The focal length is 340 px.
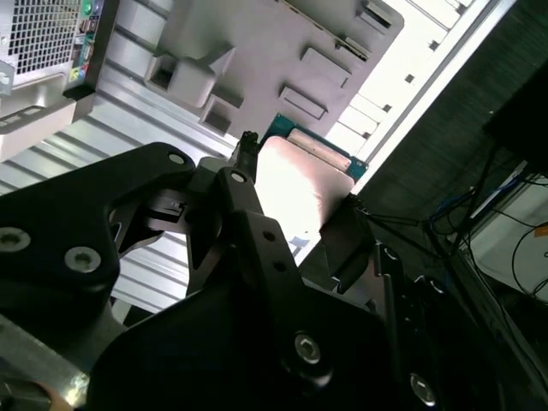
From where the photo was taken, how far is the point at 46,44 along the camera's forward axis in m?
0.291

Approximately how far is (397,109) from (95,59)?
13.69 inches

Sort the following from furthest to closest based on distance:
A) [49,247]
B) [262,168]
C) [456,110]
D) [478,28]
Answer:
[456,110] > [478,28] > [262,168] > [49,247]

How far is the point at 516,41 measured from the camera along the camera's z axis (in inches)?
42.87

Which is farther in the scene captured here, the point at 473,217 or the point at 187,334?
the point at 473,217

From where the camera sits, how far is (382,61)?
0.374 metres

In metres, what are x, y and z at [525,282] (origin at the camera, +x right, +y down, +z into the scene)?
(1.083, 0.339, 1.438)

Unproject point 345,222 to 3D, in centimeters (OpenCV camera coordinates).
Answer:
(3.0, 0.8, 14.1)

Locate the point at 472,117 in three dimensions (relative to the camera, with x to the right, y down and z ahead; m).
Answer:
(0.726, -0.313, 1.224)

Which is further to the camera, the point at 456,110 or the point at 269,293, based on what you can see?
the point at 456,110

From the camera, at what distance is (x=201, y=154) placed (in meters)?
0.445

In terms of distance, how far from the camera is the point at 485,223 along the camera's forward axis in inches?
50.75

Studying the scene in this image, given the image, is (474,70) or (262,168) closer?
(262,168)

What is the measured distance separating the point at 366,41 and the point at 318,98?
3.03 inches

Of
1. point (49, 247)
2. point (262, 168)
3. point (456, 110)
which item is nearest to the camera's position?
point (49, 247)

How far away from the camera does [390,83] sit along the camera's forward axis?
15.22 inches

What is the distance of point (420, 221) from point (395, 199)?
0.138 m

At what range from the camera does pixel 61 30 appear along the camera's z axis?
301 millimetres

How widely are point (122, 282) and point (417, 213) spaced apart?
1.240 m

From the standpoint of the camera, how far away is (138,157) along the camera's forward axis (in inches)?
3.77

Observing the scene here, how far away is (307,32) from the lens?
1.174ft

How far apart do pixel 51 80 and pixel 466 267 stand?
1202mm

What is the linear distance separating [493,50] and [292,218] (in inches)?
51.16
